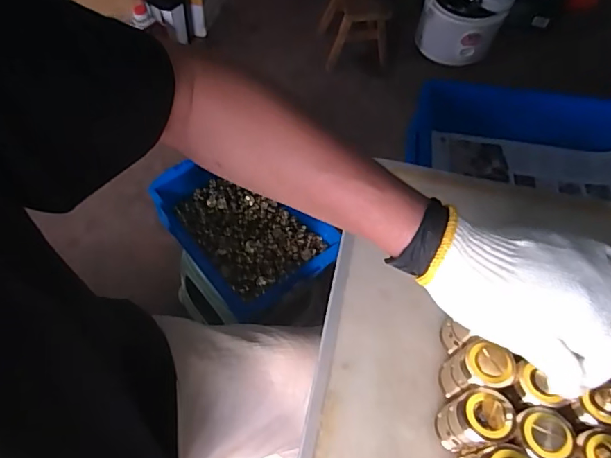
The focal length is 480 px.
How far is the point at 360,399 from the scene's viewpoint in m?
0.418

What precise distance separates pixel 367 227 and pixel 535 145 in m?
0.760

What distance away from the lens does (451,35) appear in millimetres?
1745

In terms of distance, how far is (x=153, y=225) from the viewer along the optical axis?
1360mm

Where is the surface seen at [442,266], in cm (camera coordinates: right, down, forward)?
(9.3, 2.7, 34.9)

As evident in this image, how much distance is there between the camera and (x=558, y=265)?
13.25 inches

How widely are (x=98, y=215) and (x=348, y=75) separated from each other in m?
1.102

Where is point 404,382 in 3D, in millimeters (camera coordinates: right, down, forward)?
(83, 134, 426)

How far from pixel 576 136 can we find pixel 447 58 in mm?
959

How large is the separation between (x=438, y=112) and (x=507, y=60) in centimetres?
127.1

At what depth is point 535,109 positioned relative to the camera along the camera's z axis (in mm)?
942

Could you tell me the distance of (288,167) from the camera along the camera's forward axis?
35.5 cm

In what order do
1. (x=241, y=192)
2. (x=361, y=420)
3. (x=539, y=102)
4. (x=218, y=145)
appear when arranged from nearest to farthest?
1. (x=218, y=145)
2. (x=361, y=420)
3. (x=539, y=102)
4. (x=241, y=192)

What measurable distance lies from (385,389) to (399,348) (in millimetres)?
41

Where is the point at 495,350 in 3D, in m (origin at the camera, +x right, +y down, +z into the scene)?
(0.144, 0.095, 0.393)

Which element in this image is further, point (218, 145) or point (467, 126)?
point (467, 126)

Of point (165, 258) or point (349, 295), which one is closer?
point (349, 295)

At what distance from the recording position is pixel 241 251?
0.957 metres

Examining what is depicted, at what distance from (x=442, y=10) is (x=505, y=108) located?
92.2 centimetres

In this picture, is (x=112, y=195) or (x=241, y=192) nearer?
(x=241, y=192)

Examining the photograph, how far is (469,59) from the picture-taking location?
5.937 feet

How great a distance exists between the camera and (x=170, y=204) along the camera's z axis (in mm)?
1015

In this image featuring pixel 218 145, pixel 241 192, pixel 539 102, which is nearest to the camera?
pixel 218 145
